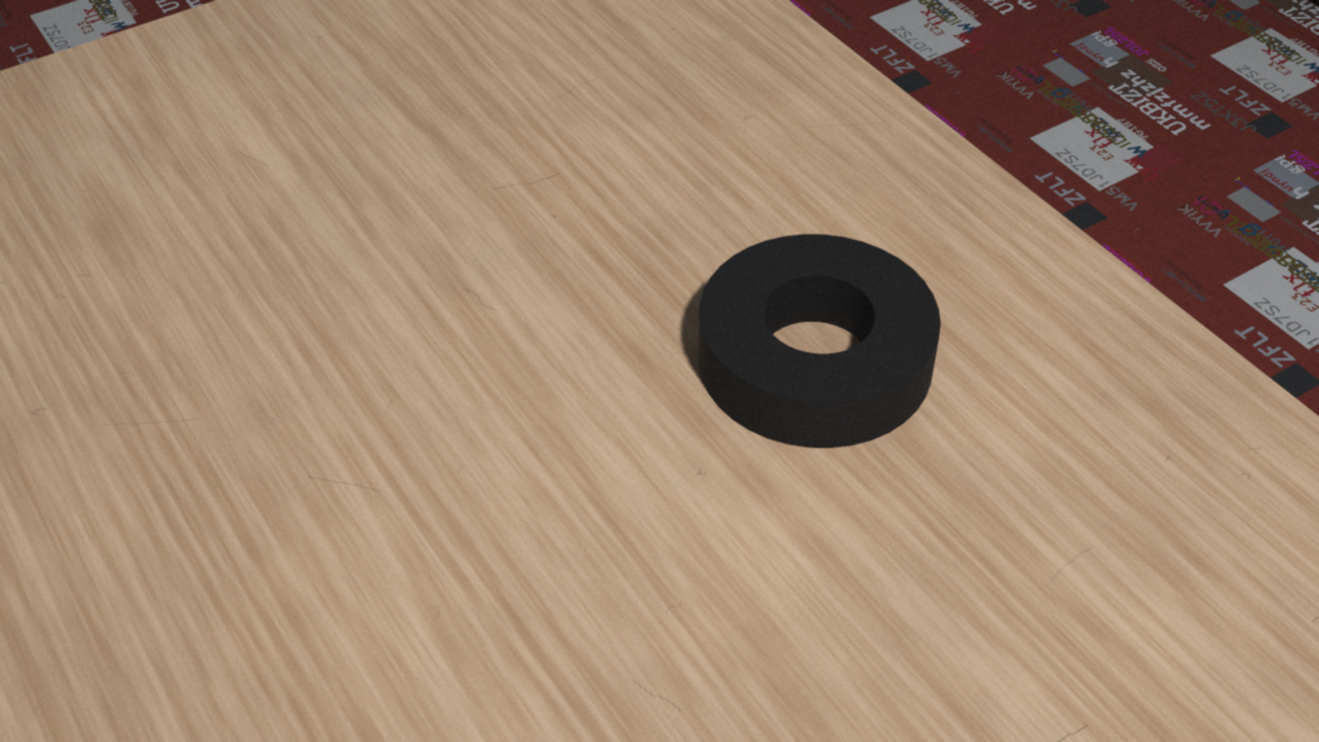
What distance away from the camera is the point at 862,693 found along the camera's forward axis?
15.08 inches

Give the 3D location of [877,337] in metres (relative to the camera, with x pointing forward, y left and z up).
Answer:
(0.441, -0.062, 0.009)

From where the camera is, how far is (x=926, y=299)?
45.2 centimetres

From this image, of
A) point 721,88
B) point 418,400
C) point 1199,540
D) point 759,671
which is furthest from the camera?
point 721,88

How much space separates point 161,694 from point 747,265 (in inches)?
7.92

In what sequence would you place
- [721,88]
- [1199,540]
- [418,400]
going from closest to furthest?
[1199,540] → [418,400] → [721,88]

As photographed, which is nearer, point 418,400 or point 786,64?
point 418,400

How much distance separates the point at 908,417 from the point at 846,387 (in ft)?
0.090

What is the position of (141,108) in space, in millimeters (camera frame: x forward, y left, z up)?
(547, 181, 92)

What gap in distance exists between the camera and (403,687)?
385mm

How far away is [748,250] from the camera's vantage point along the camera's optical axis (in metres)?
0.467

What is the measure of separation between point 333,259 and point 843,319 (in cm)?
16.1

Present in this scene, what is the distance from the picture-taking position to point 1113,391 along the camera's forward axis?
452 mm

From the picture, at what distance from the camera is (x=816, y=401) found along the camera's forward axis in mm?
424

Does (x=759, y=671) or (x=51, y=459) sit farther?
(x=51, y=459)

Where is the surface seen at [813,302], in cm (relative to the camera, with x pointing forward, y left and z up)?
(46.7, -4.6, 2.0)

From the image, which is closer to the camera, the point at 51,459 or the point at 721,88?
the point at 51,459

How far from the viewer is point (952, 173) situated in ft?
1.709

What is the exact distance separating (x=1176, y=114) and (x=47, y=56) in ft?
4.208

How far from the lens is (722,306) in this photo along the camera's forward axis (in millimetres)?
450

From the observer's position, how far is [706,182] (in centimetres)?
51.8

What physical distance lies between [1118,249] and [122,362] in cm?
116.0

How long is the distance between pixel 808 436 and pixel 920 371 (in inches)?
1.40
